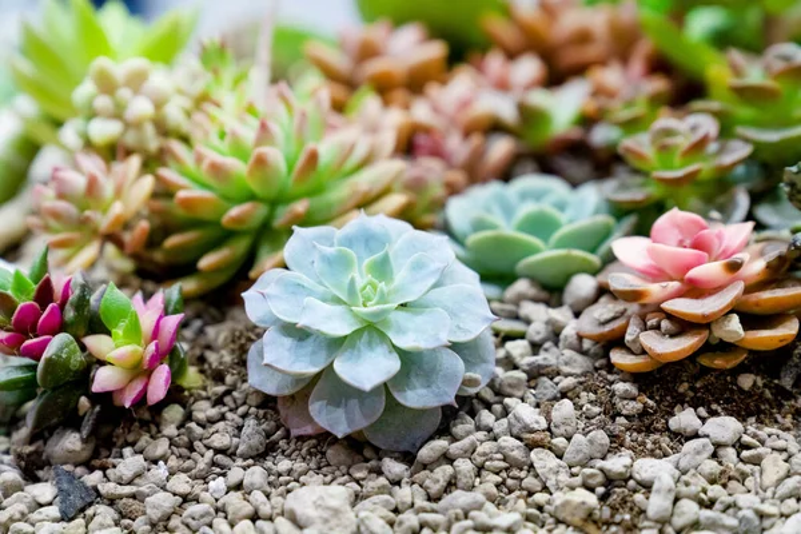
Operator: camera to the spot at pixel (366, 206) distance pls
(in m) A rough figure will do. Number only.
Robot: 0.42
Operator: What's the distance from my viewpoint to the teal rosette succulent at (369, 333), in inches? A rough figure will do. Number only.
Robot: 14
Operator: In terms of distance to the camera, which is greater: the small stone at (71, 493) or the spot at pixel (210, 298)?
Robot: spot at pixel (210, 298)
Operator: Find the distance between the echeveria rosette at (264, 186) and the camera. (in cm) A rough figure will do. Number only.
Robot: 40
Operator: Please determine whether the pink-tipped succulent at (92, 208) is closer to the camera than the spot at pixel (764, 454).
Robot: no
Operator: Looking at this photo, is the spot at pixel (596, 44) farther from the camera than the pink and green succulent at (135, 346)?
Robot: yes
